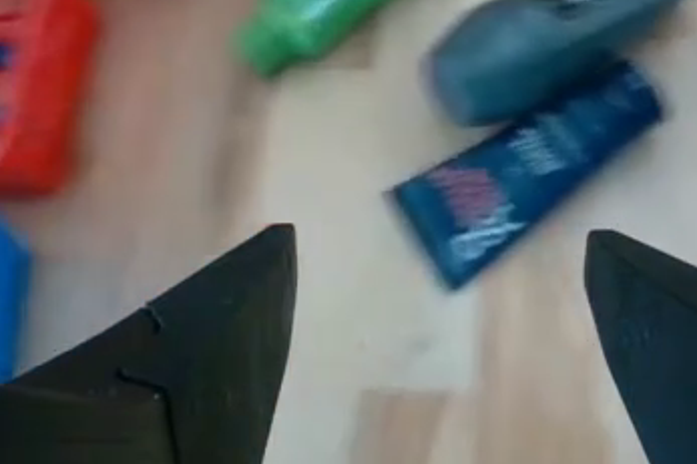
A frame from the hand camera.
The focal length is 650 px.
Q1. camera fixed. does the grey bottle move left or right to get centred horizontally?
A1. Left

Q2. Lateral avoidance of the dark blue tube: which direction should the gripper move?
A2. Left

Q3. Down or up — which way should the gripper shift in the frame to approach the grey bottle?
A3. Up

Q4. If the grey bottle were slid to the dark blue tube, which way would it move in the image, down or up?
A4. Down

